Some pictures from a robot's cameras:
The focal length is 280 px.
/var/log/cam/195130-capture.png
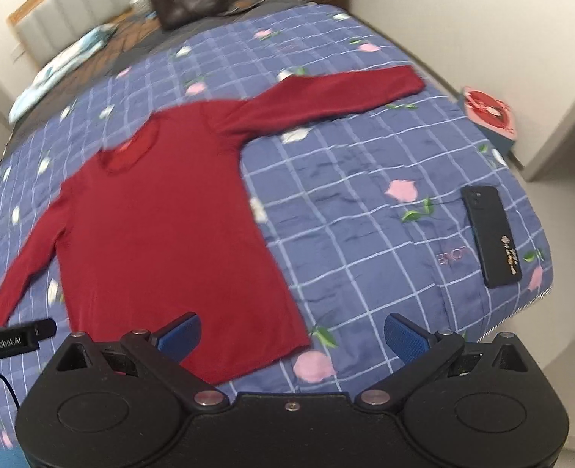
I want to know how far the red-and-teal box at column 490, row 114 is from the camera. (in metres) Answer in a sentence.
Relative to the camera, the red-and-teal box at column 490, row 114 sits at a depth of 0.871 m.
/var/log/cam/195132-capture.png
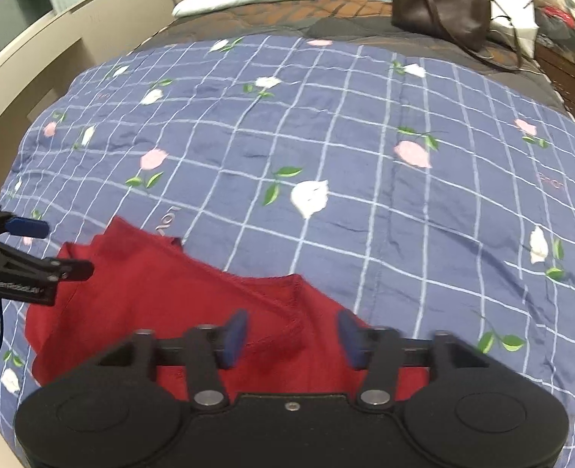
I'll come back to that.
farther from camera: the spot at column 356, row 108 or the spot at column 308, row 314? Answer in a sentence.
Between the spot at column 356, row 108 and the spot at column 308, row 314, the more distant from the lens is the spot at column 356, row 108.
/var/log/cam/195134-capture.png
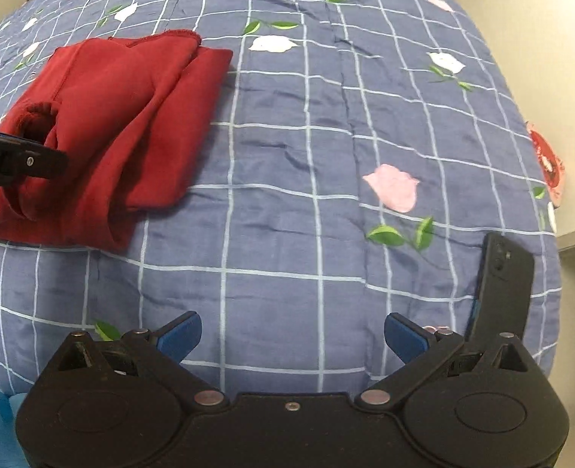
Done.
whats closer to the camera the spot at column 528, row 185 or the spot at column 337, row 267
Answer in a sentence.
Between the spot at column 528, row 185 and the spot at column 337, row 267, the one closer to the camera is the spot at column 337, row 267.
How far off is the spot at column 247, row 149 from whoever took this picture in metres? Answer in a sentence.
The distance between the lens and the spot at column 247, row 149 is 0.237 m.
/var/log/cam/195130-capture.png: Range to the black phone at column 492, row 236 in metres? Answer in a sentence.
The black phone at column 492, row 236 appears at a camera distance of 0.358 m.
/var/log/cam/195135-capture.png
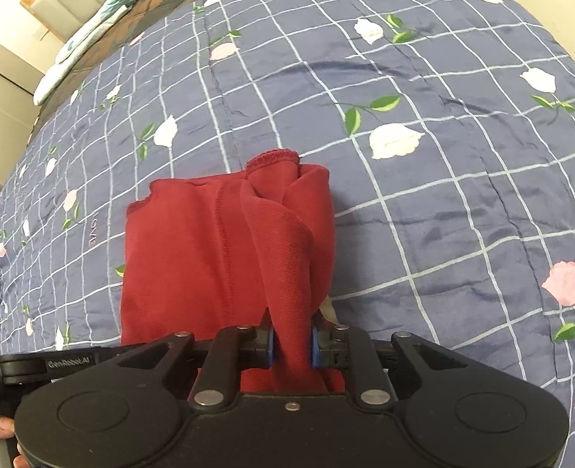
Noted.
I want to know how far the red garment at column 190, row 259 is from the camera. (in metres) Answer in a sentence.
From where the picture was taken, the red garment at column 190, row 259 is about 0.222 m away.
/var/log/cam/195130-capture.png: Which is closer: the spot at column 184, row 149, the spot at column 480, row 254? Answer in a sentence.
Checking the spot at column 184, row 149 against the spot at column 480, row 254, the one with less depth is the spot at column 480, row 254.
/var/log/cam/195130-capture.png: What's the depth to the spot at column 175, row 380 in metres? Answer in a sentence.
The camera is separated from the spot at column 175, row 380 by 0.060 m.
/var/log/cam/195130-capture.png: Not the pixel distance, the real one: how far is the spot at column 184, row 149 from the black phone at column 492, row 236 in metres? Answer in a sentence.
Between the spot at column 184, row 149 and the black phone at column 492, row 236, the distance is 0.548 m.
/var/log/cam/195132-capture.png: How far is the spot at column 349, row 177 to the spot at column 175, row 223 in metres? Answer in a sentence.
A straight line from the spot at column 349, row 177 to the spot at column 175, row 223 would be 0.223 m long.
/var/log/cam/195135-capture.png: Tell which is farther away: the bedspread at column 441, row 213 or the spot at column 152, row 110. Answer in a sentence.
For the bedspread at column 441, row 213 versus the spot at column 152, row 110, the deeper object is the spot at column 152, row 110.
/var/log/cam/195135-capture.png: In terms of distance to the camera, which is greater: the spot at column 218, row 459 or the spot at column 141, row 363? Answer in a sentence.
Of the two, the spot at column 218, row 459 and the spot at column 141, row 363, the farther is the spot at column 141, row 363.
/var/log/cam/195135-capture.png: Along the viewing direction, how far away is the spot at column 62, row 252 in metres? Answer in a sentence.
Along the camera's viewing axis, the spot at column 62, row 252 is 0.393 m out.
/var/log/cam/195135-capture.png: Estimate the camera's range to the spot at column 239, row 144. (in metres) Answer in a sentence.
From where the picture was taken, the spot at column 239, row 144 is about 0.304 m away.
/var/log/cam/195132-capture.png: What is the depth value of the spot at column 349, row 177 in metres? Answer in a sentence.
Measured from the camera, the spot at column 349, row 177 is 0.330 m away.
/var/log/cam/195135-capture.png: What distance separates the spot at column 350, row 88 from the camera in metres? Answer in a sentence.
The estimated depth of the spot at column 350, row 88 from the camera is 0.272 m.
